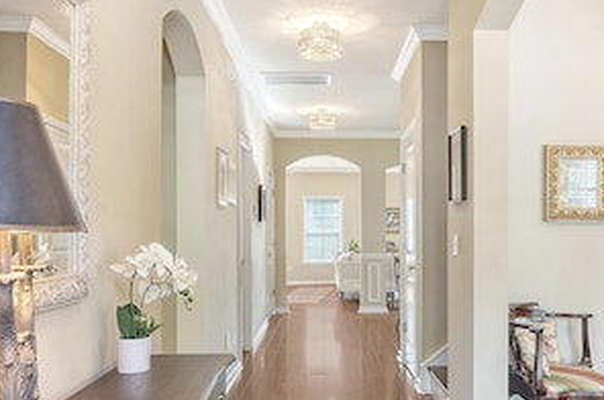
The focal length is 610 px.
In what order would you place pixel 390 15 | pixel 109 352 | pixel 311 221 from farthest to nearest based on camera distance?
pixel 311 221 > pixel 390 15 > pixel 109 352

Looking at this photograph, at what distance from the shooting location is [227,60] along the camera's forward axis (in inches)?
198

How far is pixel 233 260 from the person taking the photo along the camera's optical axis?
533 cm

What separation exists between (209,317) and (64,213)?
3.07 m

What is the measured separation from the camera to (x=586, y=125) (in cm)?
365

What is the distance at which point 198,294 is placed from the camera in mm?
3968

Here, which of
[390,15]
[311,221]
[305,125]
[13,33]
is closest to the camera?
[13,33]

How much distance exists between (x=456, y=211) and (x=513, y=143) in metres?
0.60

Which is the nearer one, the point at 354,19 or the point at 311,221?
the point at 354,19

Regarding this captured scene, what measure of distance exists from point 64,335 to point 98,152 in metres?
0.64

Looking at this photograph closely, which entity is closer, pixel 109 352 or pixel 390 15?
pixel 109 352

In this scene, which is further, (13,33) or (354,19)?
(354,19)

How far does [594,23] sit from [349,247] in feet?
30.7

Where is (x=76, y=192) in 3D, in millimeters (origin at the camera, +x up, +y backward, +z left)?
(17, -1923, 682)

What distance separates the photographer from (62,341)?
185 centimetres

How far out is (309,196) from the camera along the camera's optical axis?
14.4 m

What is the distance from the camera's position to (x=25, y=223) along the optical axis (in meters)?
1.08

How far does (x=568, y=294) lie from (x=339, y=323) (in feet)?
16.5

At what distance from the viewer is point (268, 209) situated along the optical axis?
8323mm

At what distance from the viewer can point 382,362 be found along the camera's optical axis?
19.2 ft

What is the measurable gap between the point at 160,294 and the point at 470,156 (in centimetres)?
184

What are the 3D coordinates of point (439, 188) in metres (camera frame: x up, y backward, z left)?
(0.08, -4.68, -1.08)

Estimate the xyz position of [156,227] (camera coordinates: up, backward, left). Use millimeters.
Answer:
(-131, -2811, 651)
